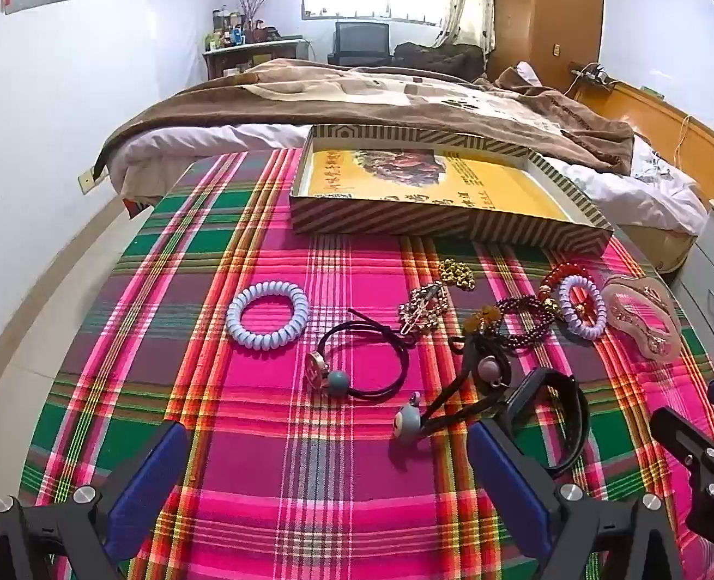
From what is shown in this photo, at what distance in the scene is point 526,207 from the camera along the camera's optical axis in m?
0.34

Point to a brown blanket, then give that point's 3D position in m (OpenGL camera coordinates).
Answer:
[389,96], at (0.119, 0.655, -0.990)

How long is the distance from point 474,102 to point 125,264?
1.35 metres

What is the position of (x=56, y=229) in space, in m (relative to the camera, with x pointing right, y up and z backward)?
(-1.201, 0.290, -0.935)

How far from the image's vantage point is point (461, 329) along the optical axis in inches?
8.29

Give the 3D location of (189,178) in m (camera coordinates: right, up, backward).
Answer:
(-0.211, 0.149, -0.376)

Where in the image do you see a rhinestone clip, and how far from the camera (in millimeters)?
[424, 305], 220 millimeters

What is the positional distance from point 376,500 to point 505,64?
108.56 inches

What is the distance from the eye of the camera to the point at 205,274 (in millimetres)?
237

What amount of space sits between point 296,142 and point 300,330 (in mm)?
583

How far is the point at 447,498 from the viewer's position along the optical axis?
13.0 centimetres

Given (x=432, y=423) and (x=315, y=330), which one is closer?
(x=432, y=423)

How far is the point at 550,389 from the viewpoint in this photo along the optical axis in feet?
0.58

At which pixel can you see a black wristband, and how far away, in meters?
(571, 425), 0.152 meters

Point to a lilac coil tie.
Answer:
(267,313)

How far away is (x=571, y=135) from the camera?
99.9 cm

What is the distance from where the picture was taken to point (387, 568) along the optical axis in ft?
0.34

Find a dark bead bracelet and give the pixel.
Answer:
[525,319]

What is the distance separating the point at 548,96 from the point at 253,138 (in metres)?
1.61

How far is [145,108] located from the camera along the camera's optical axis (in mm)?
1413

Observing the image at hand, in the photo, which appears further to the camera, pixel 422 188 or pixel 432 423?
pixel 422 188

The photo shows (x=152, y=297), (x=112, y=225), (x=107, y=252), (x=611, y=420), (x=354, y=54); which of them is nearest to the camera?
(x=611, y=420)

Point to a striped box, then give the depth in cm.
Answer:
(389,221), 27.1 cm
